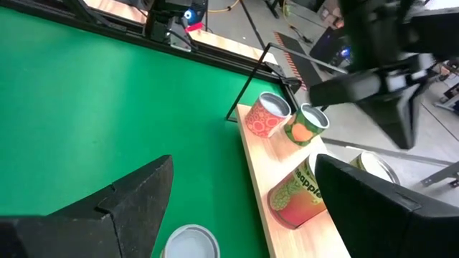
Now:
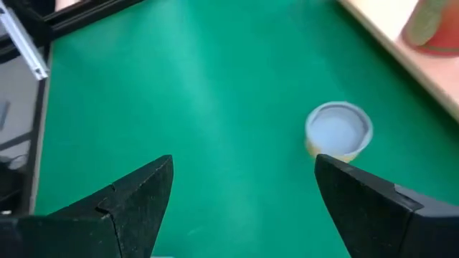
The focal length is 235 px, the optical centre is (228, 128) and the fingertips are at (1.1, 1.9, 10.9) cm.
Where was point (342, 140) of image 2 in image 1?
out of view
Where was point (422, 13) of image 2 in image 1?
[282, 189]
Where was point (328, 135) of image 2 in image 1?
[182, 256]
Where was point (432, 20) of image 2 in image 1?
[285, 198]
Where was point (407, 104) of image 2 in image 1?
[252, 250]
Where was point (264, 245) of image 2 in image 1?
out of view
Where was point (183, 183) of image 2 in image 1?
out of view
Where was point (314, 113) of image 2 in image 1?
[181, 230]
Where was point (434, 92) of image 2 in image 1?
[270, 250]
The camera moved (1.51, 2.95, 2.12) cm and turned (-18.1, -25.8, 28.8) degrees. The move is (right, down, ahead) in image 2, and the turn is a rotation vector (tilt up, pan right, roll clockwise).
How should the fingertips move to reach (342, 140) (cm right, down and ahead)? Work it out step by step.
In image 1: out of view, so can't triangulate
Depth ≈ 24.6 cm
Right of the camera ≈ 12.1 cm
Down from the camera ≈ 1.3 cm
From the fingertips = (right, down, depth) - fingertips = (12.1, 1.3, 24.6) - (1.1, 1.9, 10.9) = (11.0, -0.6, 13.7) cm
Would the fingertips close on that exact spot? no
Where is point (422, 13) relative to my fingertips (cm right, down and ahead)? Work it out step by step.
In image 1: (282, 189)
Lens distortion: small
Without the rotation = (282, 189) rotated by (18.1, 25.8, -28.8) degrees = (421, 48)
Disparity in y = 48 - 13 = 35 px
Pixels from centre = 48 - 128 = -80 px
Depth = (focal length * move down - pixels from centre * move ahead) / disparity = (235 * 2.95 - (-80) * 2.12) / 35 = (693.25 - (-169.6)) / 35 = 862.85 / 35 = 24.7 cm
Right of the camera ≈ 20.8 cm
Down from the camera ≈ -12.3 cm
From the fingertips = (right, down, depth) - fingertips = (20.8, -12.3, 24.7) - (1.1, 1.9, 10.9) = (19.7, -14.2, 13.8) cm
Would the fingertips close on that exact spot? no
